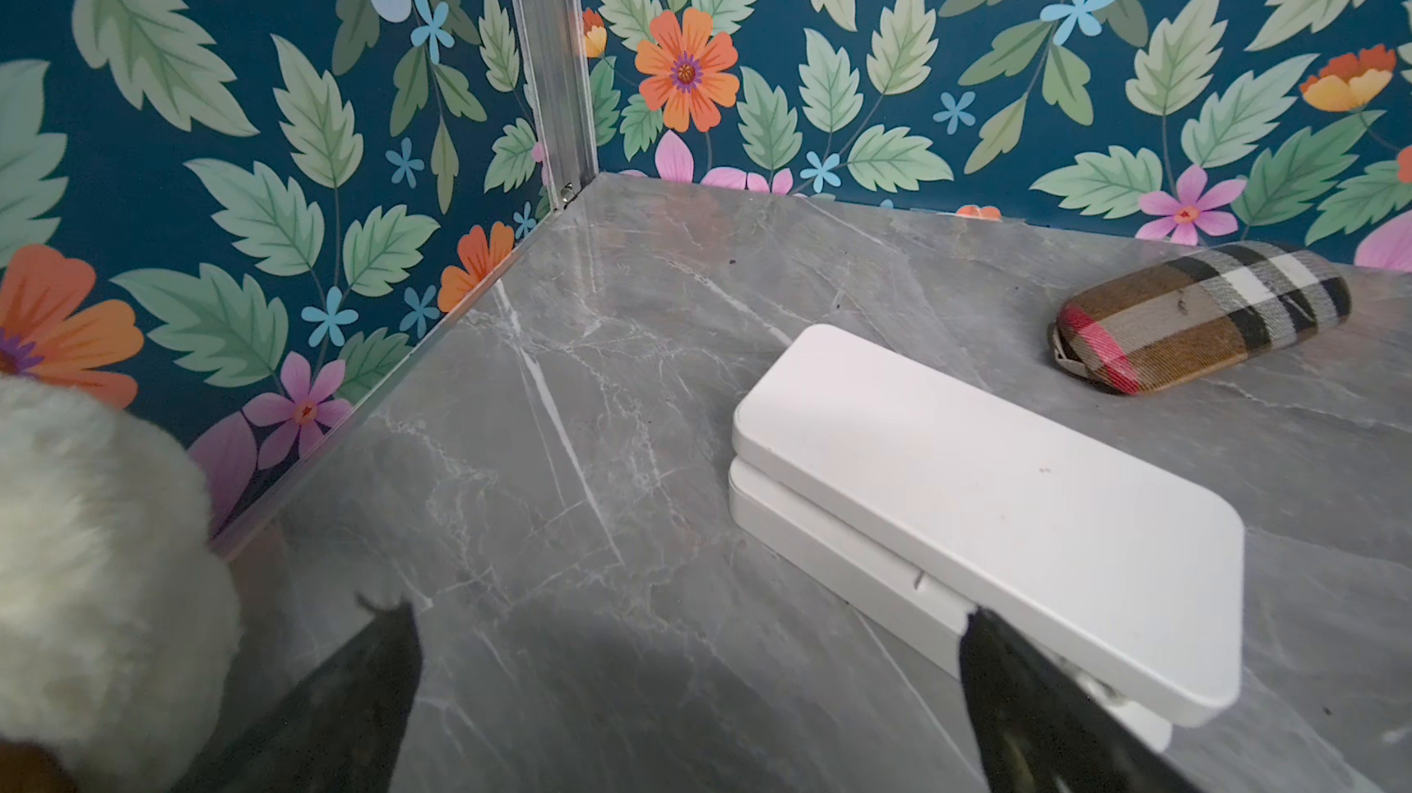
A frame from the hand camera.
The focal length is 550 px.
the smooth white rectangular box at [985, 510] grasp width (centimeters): 8.4
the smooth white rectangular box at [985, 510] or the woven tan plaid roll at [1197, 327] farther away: woven tan plaid roll
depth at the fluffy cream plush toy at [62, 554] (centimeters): 11.4
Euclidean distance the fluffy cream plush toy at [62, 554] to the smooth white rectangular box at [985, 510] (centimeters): 22.4
